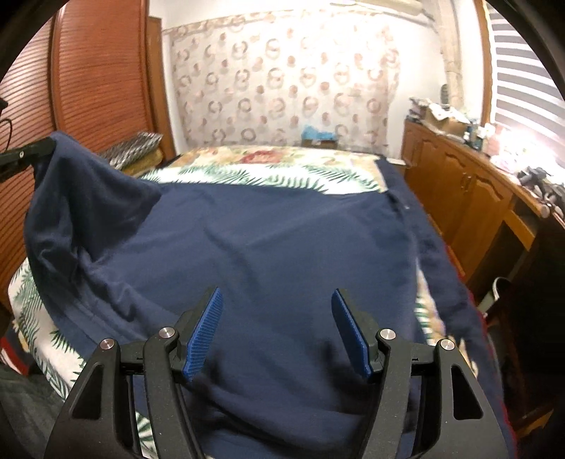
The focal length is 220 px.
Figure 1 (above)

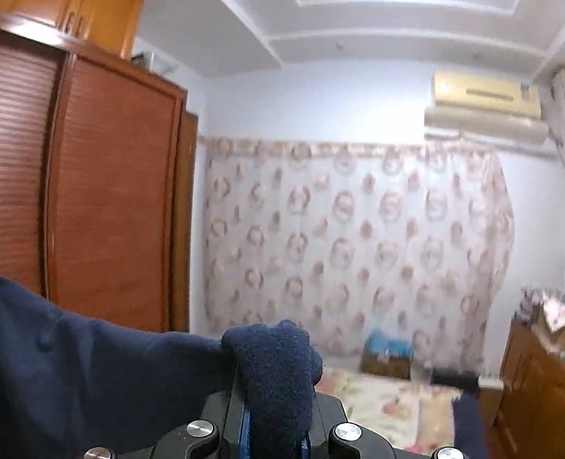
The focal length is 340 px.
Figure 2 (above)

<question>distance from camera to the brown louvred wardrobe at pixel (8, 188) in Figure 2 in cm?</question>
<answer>approximately 81.3 cm</answer>
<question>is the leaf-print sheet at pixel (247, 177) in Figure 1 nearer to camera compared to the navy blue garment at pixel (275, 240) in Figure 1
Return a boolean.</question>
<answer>false</answer>
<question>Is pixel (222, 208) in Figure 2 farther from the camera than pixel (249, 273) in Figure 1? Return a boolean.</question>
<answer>true</answer>
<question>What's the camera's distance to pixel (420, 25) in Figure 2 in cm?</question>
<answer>approximately 172.6 cm</answer>
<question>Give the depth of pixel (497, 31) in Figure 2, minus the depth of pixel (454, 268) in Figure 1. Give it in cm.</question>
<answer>102.9 cm</answer>
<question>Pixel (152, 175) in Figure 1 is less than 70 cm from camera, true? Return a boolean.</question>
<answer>true</answer>
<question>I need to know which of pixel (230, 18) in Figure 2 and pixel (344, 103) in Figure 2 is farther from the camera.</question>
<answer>pixel (344, 103) in Figure 2</answer>
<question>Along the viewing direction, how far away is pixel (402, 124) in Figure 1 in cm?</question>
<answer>approximately 171.1 cm</answer>
